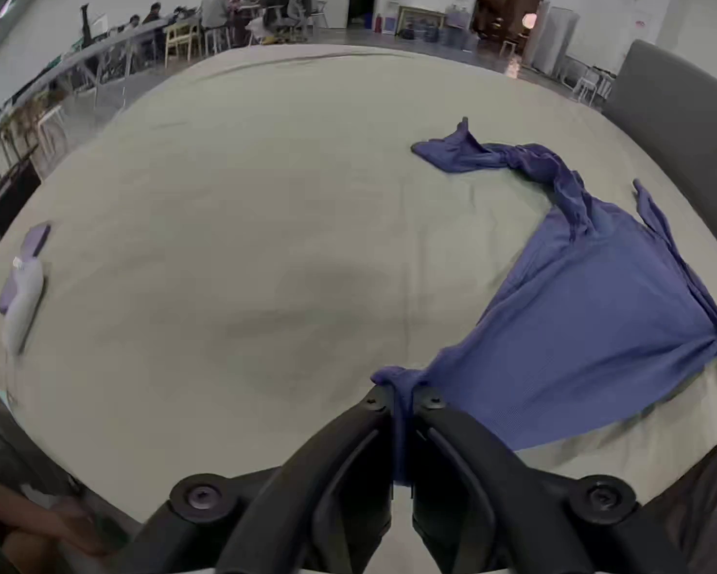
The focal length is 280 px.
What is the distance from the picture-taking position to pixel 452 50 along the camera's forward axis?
384.3 cm

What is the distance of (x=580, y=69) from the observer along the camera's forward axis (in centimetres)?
340.9

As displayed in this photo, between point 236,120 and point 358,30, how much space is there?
21.479 ft

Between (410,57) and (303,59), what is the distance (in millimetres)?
421

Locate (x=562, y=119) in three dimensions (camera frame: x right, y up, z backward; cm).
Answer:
(63.5, 52.9, -59.9)

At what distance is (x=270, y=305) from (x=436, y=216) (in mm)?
197

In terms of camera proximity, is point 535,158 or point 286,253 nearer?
point 286,253

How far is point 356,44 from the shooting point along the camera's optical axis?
11.016 ft

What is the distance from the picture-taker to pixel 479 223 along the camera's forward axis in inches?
11.44

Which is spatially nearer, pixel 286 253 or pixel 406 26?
pixel 286 253

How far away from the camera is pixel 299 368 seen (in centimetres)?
20.1

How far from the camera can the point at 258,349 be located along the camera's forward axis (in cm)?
20.7

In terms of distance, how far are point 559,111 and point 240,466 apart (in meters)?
1.168

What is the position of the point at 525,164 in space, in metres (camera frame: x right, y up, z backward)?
(0.253, 0.188, -0.343)

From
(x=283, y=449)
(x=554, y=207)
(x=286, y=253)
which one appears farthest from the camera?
(x=554, y=207)

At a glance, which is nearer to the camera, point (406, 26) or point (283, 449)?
point (283, 449)

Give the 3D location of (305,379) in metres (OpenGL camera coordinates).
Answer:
(-0.040, -0.068, -0.197)

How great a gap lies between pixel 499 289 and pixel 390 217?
0.136 meters

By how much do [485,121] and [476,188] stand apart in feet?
0.931

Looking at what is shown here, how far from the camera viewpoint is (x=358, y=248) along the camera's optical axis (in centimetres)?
26.3

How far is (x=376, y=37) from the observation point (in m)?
3.912

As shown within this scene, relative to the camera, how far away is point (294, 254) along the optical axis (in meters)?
0.257

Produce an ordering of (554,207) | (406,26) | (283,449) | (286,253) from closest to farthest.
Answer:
(283,449) < (286,253) < (554,207) < (406,26)
